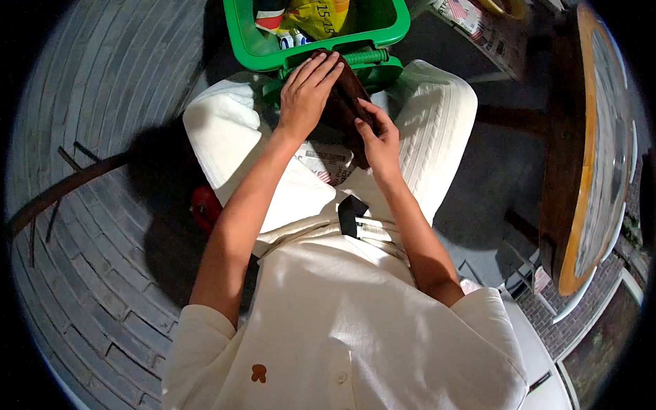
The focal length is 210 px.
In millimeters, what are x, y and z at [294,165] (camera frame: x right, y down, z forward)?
(-74, -88, 468)

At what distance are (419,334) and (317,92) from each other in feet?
1.294

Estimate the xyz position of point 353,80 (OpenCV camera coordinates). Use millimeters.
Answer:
(48, -239, 358)

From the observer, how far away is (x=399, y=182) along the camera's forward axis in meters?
0.362

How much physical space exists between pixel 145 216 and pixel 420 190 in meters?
0.848

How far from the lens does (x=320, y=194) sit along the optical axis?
1.544 feet

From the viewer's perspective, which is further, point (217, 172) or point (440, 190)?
point (440, 190)

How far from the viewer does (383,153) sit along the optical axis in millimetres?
353

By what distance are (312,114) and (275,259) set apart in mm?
276

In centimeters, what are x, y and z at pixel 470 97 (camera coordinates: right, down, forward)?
(30.8, -23.2, 34.3)

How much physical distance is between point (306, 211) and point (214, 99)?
328 mm

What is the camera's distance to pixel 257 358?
182 mm

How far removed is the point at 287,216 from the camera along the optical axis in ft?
1.551

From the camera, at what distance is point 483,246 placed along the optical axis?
121.8 cm

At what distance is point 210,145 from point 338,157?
319 mm

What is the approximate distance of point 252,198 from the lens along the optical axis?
33.7cm

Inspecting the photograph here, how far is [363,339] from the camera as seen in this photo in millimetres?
224

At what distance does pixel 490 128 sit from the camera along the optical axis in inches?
35.12

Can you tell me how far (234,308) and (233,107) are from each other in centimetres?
39.9
